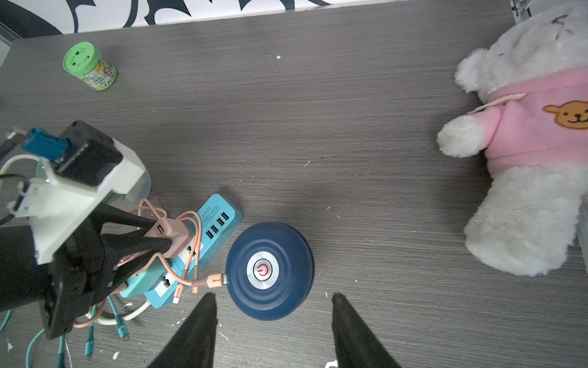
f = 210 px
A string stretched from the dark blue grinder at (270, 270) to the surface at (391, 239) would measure 185 mm.
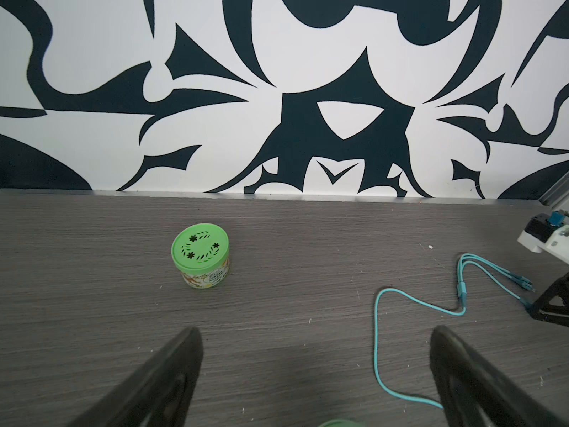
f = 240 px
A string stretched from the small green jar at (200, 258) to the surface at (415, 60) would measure 408 mm.
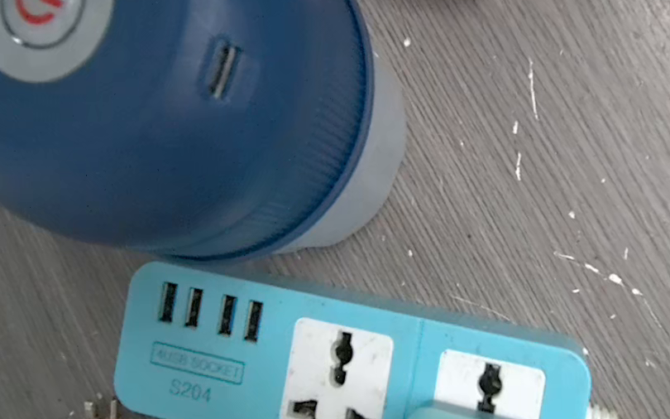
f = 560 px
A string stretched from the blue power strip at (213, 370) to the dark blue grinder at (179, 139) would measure 101 mm.
